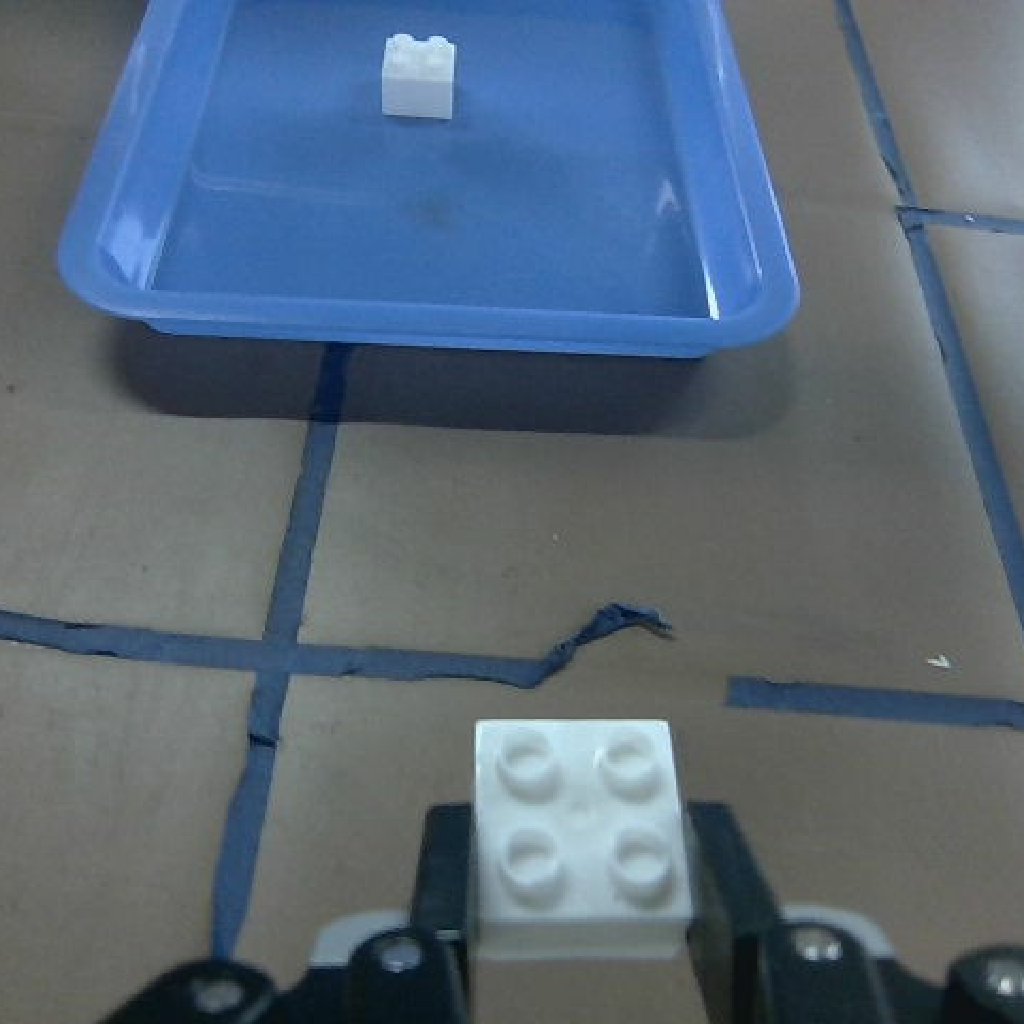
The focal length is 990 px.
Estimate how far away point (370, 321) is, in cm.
35.3
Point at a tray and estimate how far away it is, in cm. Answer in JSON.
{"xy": [589, 212], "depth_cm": 45.0}
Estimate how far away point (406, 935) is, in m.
0.115
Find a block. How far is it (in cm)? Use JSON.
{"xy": [583, 880], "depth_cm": 14.6}
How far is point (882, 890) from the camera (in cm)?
27.5
